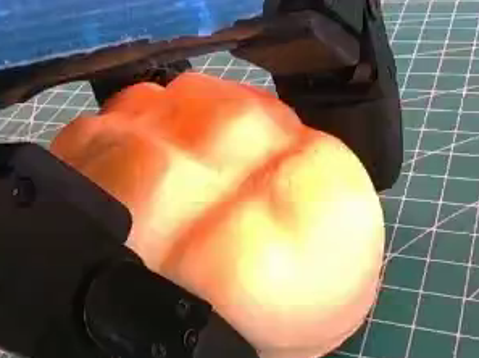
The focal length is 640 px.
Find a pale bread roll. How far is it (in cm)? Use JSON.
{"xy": [249, 223], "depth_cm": 12.4}
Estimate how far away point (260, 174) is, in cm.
13.0
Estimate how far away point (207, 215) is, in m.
0.124
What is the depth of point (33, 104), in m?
0.248
